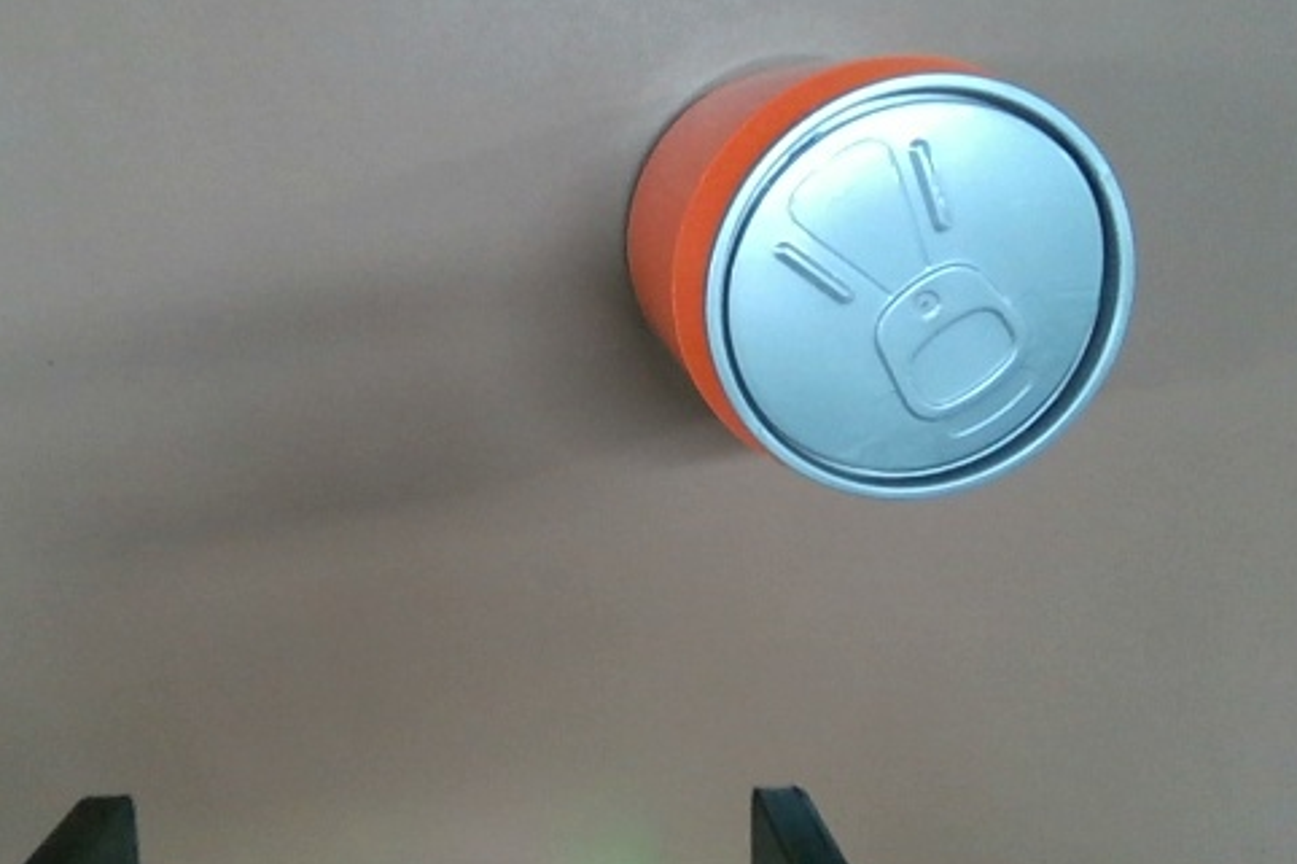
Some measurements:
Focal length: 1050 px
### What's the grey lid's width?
16.1 cm or so.

